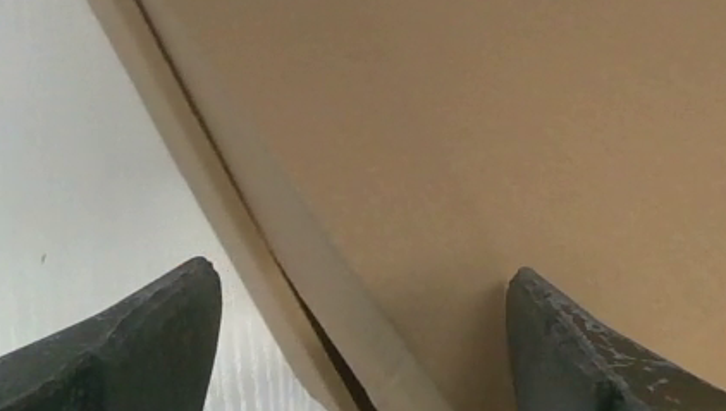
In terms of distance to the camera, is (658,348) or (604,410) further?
(658,348)

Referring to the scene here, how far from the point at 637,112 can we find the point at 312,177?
81 mm

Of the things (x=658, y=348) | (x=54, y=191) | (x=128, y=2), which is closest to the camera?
(x=658, y=348)

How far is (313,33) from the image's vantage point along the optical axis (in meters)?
0.17

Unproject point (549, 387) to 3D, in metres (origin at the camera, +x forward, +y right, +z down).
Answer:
(0.109, 0.028, 0.027)

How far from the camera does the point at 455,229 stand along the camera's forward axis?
160 millimetres

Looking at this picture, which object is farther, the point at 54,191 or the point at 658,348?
the point at 54,191

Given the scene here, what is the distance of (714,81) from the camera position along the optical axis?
0.18 m

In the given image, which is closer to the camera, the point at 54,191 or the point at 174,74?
the point at 174,74

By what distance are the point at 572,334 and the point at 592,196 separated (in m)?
0.07

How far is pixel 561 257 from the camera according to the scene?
0.529 ft

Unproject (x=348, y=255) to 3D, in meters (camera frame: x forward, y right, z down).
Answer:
(0.155, -0.003, 0.010)

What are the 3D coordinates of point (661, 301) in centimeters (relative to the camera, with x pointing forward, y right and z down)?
(16.1, 6.6, 2.1)

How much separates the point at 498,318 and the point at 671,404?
0.08 meters

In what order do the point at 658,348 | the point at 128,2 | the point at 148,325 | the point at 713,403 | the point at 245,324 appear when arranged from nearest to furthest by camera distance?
the point at 713,403, the point at 148,325, the point at 658,348, the point at 128,2, the point at 245,324

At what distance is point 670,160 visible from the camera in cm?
17.4

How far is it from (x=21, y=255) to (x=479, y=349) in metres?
0.17

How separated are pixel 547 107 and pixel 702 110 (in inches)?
1.62

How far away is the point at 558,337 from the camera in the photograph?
0.339ft

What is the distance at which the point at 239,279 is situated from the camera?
10.84 inches

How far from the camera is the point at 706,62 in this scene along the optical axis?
18.5 centimetres

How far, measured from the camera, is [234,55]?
0.17 m
